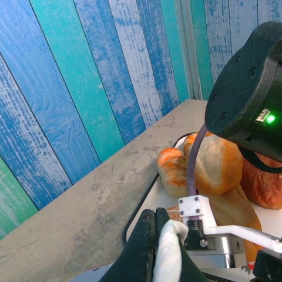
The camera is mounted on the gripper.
Is the tray near (x=157, y=197) or the paper bag near (x=170, y=258) the nearer one?
paper bag
Say how far point (x=30, y=111) is from the tray near (x=157, y=197). Use centimeters. Roughly is fine.
32
camera to point (x=30, y=111) distance pls
Use centimeters. Roughly is fine.
49
Point (x=123, y=83) or point (x=84, y=184): which one is farther away from the camera?
point (x=123, y=83)
Work out how far point (x=27, y=178) is from the camera's viewpoint. Use centimeters. Roughly is fine.
51
When you look at this picture and think about how far things are from the camera, which would you say is nearer, point (x=271, y=130) or point (x=89, y=125)?
point (x=271, y=130)
Point (x=89, y=125) from the paper bag near (x=170, y=258), distance in centimeters? Roughly is fine.
56
